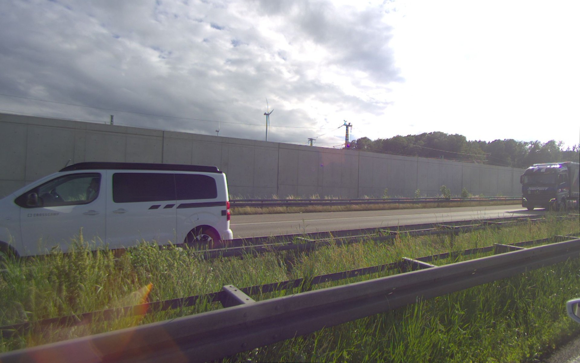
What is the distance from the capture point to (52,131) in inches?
759

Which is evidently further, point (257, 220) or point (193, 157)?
point (193, 157)

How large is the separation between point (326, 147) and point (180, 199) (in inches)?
1003

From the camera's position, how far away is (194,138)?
23.9m

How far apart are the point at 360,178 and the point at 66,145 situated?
26304mm

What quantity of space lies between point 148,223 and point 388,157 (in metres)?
33.1

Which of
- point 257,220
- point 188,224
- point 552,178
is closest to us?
point 188,224

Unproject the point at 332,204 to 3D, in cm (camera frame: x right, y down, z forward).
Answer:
(326, 162, 2433)

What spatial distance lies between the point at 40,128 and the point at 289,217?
797 inches

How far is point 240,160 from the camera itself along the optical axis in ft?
84.9

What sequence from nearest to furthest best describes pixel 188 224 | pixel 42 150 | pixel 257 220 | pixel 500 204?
pixel 188 224
pixel 257 220
pixel 42 150
pixel 500 204

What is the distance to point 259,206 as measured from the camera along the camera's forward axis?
6.92 m

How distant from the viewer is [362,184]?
3324 centimetres

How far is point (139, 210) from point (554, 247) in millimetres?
6972

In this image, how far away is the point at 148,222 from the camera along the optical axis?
5708mm

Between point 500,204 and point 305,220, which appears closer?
point 305,220

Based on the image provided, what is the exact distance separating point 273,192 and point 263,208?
0.43 meters

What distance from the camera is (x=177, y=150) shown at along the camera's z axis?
913 inches

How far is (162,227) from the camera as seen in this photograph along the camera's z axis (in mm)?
5833

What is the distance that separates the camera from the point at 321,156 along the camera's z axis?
3035 cm

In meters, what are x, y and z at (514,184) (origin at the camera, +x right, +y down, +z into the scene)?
(38.47, 0.17, 51.53)

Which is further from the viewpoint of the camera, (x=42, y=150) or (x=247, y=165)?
(x=247, y=165)

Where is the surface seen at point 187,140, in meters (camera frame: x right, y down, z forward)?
(-8.30, -3.27, 23.61)
